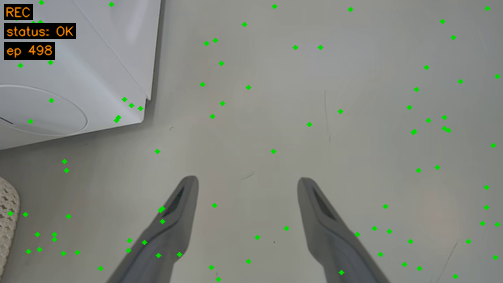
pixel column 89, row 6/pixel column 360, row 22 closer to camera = pixel column 89, row 6
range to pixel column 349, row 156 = 28.4 cm
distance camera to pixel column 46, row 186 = 33.1 cm
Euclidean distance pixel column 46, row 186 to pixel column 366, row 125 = 42.4 cm
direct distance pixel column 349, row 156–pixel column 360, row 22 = 21.5 cm
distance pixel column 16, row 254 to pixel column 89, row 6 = 31.4 cm
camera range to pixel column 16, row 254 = 29.5 cm
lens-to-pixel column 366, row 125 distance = 29.7 cm
